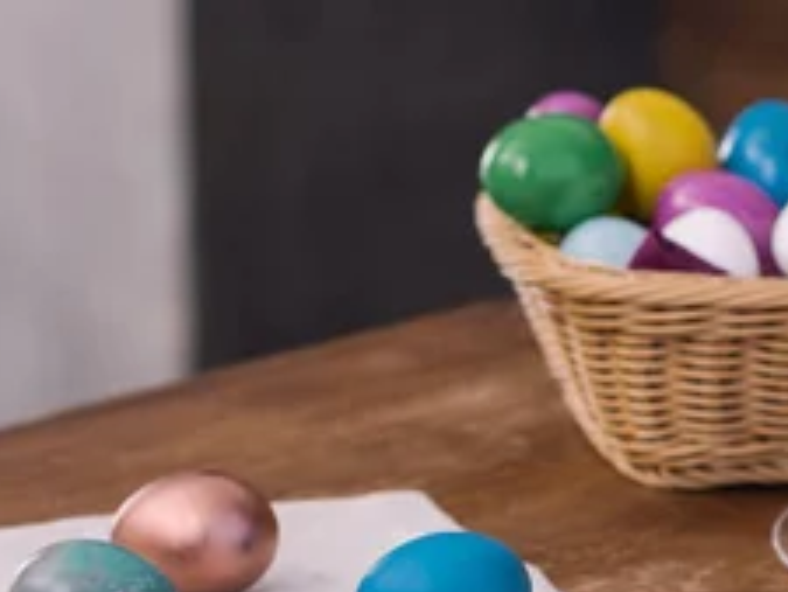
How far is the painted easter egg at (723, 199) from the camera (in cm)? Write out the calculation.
Edge pixels: (653, 218), (776, 270)
Physical size: about 5.2 cm
Size in the image = sqrt((776 - 653)^2 + (270 - 218)^2) = 134 px
Focal length: about 5570 px
Distance from the camera = focal length * physical size / size in the image = 5570 * 5.2 / 134 = 216.1 cm
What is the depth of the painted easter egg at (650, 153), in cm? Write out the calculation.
Edge pixels: (607, 100), (651, 218)
Physical size: about 5.0 cm
Size in the image = sqrt((651 - 607)^2 + (218 - 100)^2) = 126 px
Distance from the camera = focal length * physical size / size in the image = 5570 * 5.0 / 126 = 221.0 cm
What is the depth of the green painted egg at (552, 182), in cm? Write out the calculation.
Edge pixels: (478, 177), (626, 177)
Physical size: about 5.8 cm
Size in the image = 626 - 478 = 148 px
Distance from the camera = focal length * physical size / size in the image = 5570 * 5.8 / 148 = 218.3 cm
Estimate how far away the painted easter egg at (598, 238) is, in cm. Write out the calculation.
Edge pixels: (564, 235), (642, 245)
Physical size: about 3.0 cm
Size in the image = sqrt((642 - 564)^2 + (245 - 235)^2) = 79 px
Distance from the camera = focal length * physical size / size in the image = 5570 * 3.0 / 79 = 211.5 cm
